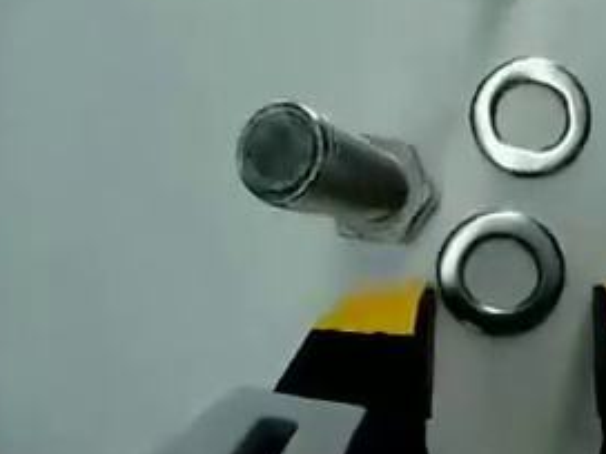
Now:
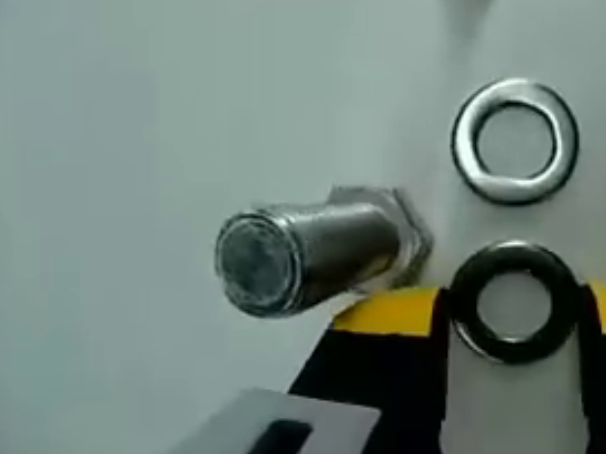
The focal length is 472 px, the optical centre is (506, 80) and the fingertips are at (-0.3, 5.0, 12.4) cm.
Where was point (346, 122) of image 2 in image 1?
[371, 80]
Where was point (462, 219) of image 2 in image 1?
[469, 181]
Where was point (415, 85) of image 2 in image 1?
[440, 56]
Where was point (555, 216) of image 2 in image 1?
[560, 193]
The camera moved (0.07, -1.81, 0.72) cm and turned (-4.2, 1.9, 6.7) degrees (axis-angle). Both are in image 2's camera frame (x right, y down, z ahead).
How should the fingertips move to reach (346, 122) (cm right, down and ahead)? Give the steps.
Match in image 1: (371, 80)
Lens distortion: small
Without the rotation = (371, 80) rotated by (4.2, -1.9, -6.7) degrees = (353, 62)
Shift in y = 62 − 122 = -60 px
Pixels from centre = 62 − 80 = -18 px
Depth = (focal length × move down − pixels from centre × move ahead) / shift = (472 × (-1.81) − (-18) × 0.72) / (-60) = (-854.32 − (-12.96)) / (-60) = -841.36 / (-60) = 14.0 cm
Right of the camera ≈ -5.0 cm
Down from the camera ≈ 1.3 cm
From the fingertips = (right, down, depth) − fingertips = (-5.0, 1.3, 14.0) − (-0.3, 5.0, 12.4) = (-4.7, -3.7, 1.6) cm
Is that point where the fingertips would close? no
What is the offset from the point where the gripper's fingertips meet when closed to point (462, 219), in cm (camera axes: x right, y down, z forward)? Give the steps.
Match in image 1: (469, 181)
Lens distortion: small
Without the rotation = (469, 181) rotated by (4.2, -1.9, -6.7) degrees = (464, 150)
Shift in y = 150 − 219 = -69 px
Pixels from centre = 150 − 80 = 70 px
Depth = (focal length × move down − pixels from centre × move ahead) / shift = (472 × (-1.81) − 70 × 0.72) / (-69) = (-854.32 − 50.4) / (-69) = -904.72 / (-69) = 13.1 cm
Right of the camera ≈ -1.3 cm
Down from the camera ≈ 4.0 cm
From the fingertips = (right, down, depth) − fingertips = (-1.3, 4.0, 13.1) − (-0.3, 5.0, 12.4) = (-1.0, -1.0, 0.7) cm
Is that point where the fingertips would close? maybe
